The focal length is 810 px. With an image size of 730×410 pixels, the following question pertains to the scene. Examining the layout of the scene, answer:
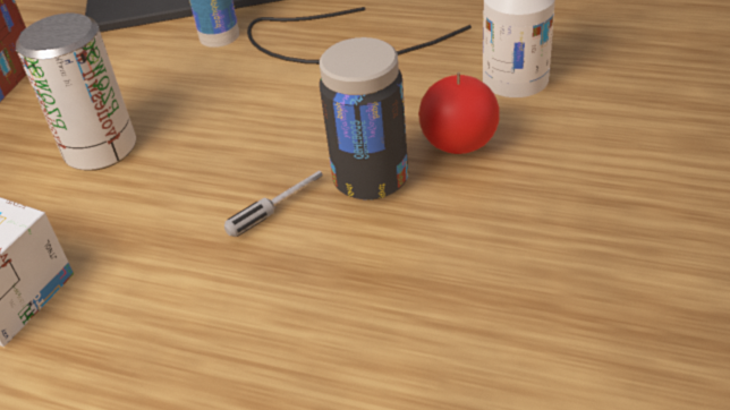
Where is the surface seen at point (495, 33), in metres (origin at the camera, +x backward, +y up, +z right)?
(-0.696, 0.147, 0.112)

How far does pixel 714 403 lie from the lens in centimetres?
48.9

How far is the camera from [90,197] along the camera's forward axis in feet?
2.220

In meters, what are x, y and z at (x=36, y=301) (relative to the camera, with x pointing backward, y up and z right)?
(-0.582, -0.070, -0.238)

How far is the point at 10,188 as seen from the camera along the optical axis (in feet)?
2.278

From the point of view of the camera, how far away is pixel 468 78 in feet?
2.147

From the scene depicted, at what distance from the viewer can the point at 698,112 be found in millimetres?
692

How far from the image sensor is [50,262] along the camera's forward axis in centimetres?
58.4

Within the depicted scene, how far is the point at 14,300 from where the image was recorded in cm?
56.1

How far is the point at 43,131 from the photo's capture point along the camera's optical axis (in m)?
0.753

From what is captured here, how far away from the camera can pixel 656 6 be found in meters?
0.823

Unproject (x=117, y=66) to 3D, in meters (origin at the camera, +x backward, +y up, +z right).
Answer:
(-0.828, 0.143, -0.255)
